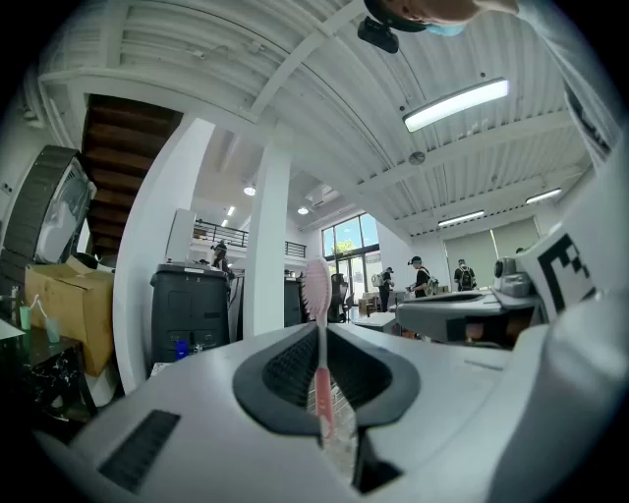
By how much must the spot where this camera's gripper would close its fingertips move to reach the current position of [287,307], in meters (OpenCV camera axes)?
(-0.289, 0.491, 1.233)

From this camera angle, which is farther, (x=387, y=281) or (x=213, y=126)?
(x=387, y=281)

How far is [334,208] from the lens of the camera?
6.025 meters

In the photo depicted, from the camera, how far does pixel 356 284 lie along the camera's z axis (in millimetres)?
6125

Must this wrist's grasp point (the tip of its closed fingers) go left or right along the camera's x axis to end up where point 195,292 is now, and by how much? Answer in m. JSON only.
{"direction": "left", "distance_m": 0.836}

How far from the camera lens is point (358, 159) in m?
1.864

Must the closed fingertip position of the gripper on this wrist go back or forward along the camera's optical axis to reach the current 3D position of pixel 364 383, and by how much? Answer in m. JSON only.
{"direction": "back", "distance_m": 0.048}

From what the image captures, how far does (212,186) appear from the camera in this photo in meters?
4.060

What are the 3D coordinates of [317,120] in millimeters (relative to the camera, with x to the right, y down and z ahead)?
(9, -1410, 1307)

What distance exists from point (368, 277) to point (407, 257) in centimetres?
175.1

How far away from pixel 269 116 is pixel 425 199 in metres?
3.247

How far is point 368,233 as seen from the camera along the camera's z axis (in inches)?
240.92

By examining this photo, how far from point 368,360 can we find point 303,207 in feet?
20.517

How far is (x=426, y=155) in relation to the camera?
1554mm

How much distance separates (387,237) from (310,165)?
4893mm

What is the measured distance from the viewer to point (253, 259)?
0.928 metres

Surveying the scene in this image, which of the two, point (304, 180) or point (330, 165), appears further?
point (304, 180)

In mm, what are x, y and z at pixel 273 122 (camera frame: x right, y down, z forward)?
(-463, -1367, 1262)

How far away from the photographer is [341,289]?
7.982 ft

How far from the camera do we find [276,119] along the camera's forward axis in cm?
128.5

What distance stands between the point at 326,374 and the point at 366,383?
49 millimetres

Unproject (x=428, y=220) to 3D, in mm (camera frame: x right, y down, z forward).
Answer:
(3193, -840, 3610)

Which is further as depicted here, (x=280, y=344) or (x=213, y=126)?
(x=213, y=126)

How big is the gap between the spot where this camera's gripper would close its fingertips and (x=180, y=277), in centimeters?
113.7

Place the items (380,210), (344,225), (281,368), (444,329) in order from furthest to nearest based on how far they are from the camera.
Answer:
1. (344,225)
2. (380,210)
3. (444,329)
4. (281,368)

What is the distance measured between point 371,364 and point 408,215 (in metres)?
4.302

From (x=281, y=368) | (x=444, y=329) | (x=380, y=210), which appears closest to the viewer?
(x=281, y=368)
